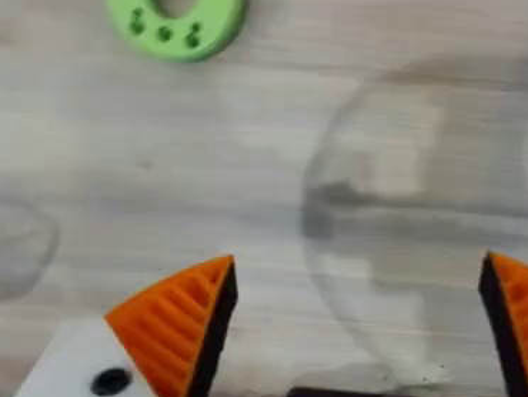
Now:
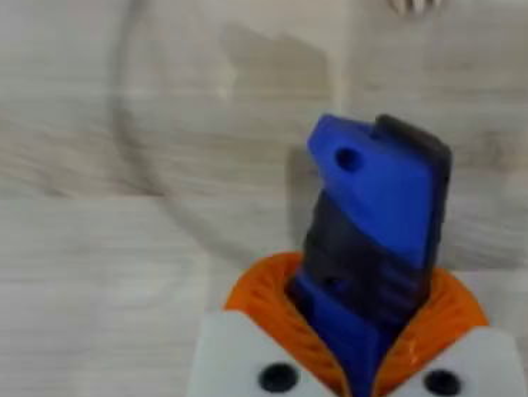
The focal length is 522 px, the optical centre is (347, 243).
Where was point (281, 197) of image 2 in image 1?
out of view
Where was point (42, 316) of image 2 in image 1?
out of view
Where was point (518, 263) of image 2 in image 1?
out of view
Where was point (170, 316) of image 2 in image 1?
out of view
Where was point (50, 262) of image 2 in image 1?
out of view
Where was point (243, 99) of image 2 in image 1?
out of view
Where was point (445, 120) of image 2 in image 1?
out of view
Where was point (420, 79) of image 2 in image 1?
out of view
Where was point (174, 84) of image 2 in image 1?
out of view
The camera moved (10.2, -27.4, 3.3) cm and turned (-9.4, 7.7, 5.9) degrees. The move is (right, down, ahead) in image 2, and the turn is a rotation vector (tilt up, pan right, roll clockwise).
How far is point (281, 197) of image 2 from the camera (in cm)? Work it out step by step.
In image 1: out of view, so can't triangulate
Depth by eye ≈ 26.5 cm
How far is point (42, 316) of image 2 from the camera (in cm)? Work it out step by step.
In image 1: out of view, so can't triangulate
Depth by eye ≈ 28.0 cm
